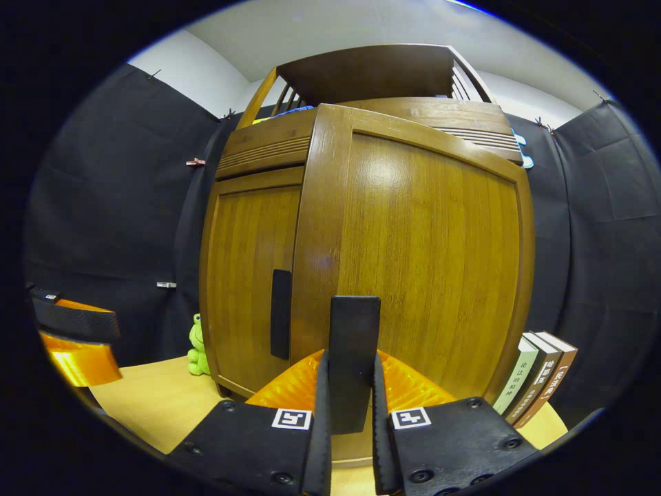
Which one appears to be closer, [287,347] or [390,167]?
[390,167]

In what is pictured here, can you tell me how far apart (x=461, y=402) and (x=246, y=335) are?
37.5 cm

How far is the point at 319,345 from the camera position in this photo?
0.522ft

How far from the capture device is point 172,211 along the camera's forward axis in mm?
906

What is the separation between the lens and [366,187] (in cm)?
16.8

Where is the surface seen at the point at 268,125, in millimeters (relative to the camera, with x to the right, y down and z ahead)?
(-138, -295, 391)

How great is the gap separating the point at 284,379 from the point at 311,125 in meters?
0.415

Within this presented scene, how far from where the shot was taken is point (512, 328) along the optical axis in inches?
7.44

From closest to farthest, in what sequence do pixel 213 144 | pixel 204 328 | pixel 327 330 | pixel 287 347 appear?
pixel 327 330
pixel 287 347
pixel 204 328
pixel 213 144

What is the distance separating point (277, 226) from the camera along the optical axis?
342 mm

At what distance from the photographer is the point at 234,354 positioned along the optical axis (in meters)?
0.362

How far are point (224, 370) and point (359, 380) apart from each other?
0.423 metres

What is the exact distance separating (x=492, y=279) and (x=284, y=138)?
1.369ft

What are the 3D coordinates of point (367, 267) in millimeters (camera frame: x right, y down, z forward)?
(28, 17, 166)

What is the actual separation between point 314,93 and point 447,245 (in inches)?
35.05

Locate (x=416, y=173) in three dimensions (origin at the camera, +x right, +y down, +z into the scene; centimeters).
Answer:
(7.6, -7.7, 17.7)

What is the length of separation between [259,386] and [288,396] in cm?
36.8

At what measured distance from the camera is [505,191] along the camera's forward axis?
0.189m

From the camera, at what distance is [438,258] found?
0.178 m

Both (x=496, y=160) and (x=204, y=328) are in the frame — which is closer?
(x=496, y=160)

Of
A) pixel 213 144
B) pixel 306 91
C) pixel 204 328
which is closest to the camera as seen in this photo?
pixel 204 328

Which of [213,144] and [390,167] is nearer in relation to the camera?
[390,167]

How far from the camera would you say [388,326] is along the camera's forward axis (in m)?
0.165
